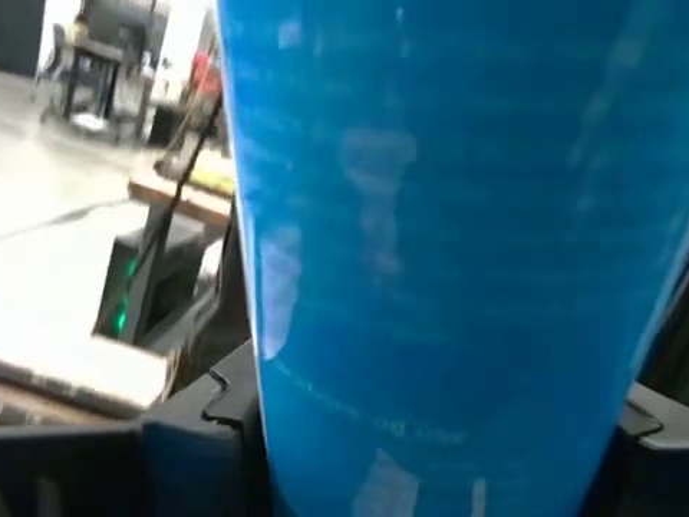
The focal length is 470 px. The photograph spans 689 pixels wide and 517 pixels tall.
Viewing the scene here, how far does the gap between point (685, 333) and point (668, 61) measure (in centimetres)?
42.9

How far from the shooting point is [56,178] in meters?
3.574

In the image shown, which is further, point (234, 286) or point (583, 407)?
point (234, 286)

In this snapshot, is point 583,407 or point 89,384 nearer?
point 583,407

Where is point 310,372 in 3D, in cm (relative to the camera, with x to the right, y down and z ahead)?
(-0.4, 1.4, 5.8)

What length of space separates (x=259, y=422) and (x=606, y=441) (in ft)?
0.151

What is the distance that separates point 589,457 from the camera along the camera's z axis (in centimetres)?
5.9

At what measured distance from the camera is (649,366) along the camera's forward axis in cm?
38.4

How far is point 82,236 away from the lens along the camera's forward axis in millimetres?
2842

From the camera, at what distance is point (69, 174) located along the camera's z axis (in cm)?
376.7

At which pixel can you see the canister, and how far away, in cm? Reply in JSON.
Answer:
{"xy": [442, 259], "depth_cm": 4.7}

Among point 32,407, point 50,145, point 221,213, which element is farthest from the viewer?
point 50,145

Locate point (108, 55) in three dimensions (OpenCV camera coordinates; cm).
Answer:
(-233.5, -201.7, 474.9)

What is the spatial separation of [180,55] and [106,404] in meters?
4.928

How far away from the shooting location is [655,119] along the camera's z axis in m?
0.042

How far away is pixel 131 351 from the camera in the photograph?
63.0cm

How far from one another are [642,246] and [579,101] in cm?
1.8

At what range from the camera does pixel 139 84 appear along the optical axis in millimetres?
4822
